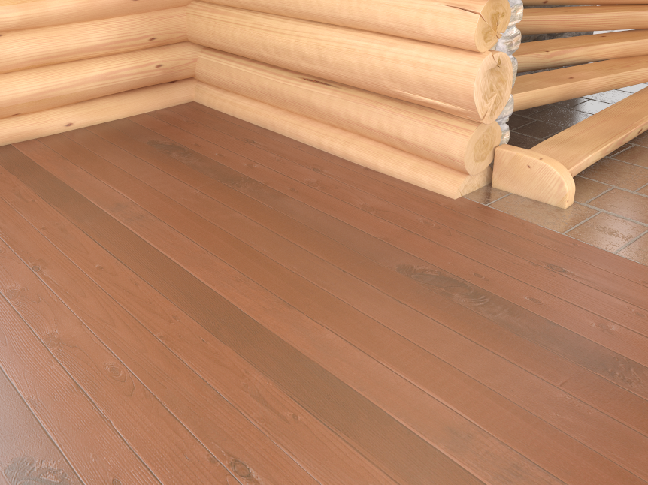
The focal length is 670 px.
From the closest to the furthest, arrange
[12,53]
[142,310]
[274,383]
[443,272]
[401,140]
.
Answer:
[274,383] → [142,310] → [443,272] → [401,140] → [12,53]

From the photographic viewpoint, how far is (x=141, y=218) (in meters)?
3.99

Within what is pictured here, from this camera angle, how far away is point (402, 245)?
11.9 ft

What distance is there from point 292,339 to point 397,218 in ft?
4.24

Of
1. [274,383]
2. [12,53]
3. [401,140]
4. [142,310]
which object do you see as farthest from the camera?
[12,53]

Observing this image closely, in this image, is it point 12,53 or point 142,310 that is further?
point 12,53

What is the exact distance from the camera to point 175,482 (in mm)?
2223

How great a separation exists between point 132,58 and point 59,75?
644 millimetres

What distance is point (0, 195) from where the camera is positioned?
4347mm

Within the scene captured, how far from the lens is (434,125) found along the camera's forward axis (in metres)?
4.15

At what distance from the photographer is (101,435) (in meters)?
2.42

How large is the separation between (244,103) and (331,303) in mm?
2961

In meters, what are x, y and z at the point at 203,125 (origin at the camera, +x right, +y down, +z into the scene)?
(-1.00, -0.97, 5.51)

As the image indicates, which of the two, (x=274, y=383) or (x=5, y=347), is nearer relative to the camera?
(x=274, y=383)

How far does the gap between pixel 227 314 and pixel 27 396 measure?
35.0 inches

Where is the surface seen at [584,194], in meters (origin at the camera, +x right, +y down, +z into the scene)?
(1.62, -0.30, 4.14)

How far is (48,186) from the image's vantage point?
4.46 meters

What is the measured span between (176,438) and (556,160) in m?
2.88

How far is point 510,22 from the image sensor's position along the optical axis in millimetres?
3904

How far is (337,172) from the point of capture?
4552mm

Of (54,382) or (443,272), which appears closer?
(54,382)

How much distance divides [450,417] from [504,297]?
2.87 feet

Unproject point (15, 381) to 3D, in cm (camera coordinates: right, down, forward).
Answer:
(-124, 56, 270)
